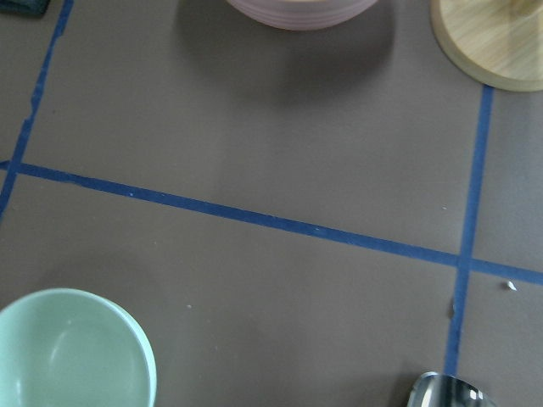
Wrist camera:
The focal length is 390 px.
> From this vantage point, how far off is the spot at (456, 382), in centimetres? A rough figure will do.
30 cm.
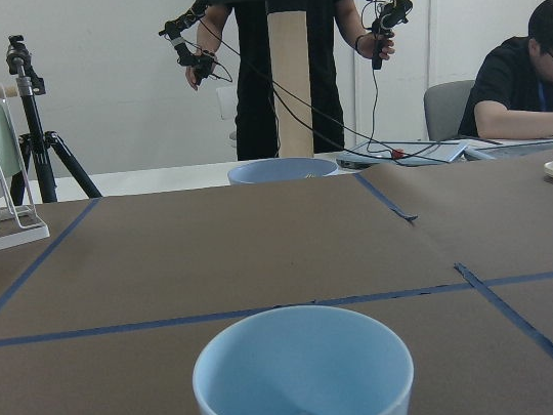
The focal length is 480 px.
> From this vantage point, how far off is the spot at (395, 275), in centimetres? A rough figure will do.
41 cm.
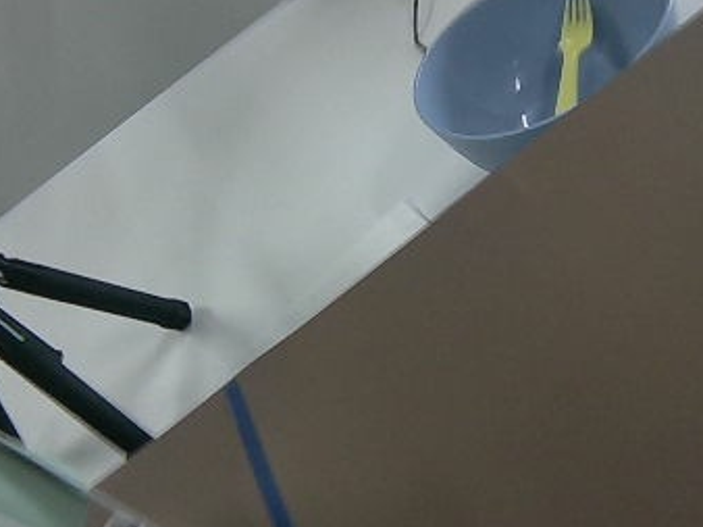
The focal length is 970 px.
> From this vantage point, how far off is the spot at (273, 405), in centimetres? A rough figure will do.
54 cm.
